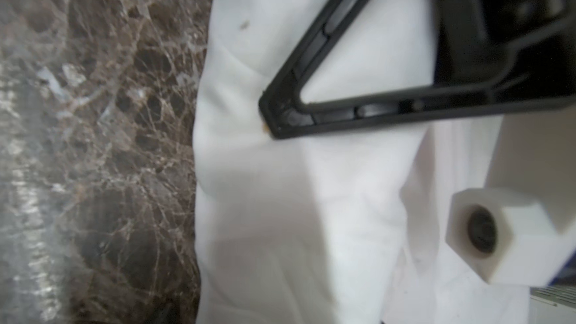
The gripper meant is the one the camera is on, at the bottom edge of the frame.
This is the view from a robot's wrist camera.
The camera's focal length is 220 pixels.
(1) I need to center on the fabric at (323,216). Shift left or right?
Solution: I'm going with right.
